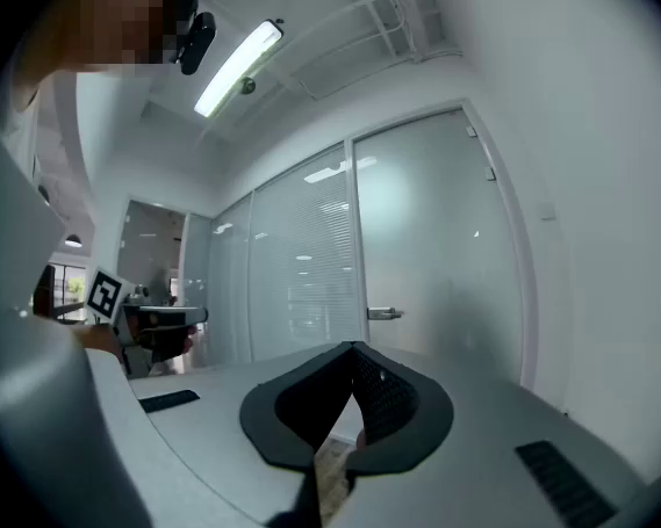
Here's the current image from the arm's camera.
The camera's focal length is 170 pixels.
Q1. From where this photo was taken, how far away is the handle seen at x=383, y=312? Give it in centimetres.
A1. 97

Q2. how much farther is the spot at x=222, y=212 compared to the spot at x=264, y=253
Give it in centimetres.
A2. 70

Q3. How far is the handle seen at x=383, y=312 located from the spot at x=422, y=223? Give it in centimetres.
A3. 56

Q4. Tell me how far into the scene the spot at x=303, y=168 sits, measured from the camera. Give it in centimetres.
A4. 147

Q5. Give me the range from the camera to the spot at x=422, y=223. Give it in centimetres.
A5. 90

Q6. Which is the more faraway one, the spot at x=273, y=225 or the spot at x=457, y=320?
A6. spot at x=273, y=225

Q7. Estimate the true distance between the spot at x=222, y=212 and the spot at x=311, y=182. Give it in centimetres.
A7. 169

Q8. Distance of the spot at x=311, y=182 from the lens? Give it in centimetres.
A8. 138

